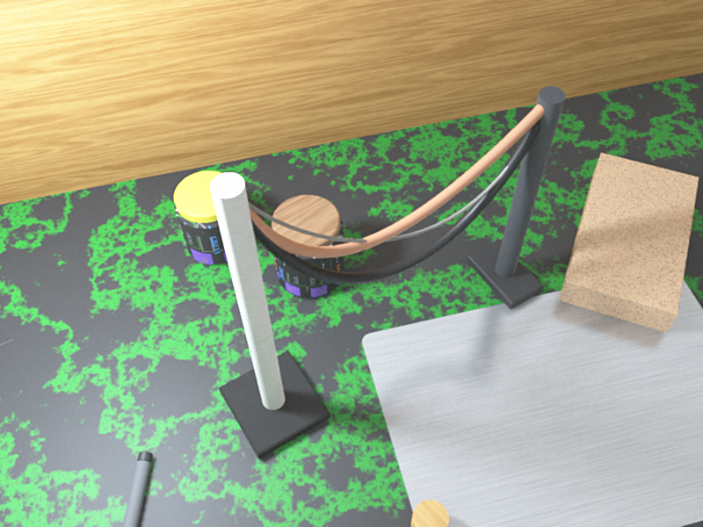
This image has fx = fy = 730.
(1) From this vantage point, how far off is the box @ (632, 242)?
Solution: Maybe 0.935m.
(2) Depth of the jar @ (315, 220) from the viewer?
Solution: The jar @ (315, 220) sits about 0.877m away.
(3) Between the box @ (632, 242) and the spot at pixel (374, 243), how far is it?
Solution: Somewhere around 0.402m.
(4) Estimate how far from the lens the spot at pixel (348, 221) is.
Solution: 1.016m.
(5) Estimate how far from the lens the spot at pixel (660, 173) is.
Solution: Maybe 1.006m.
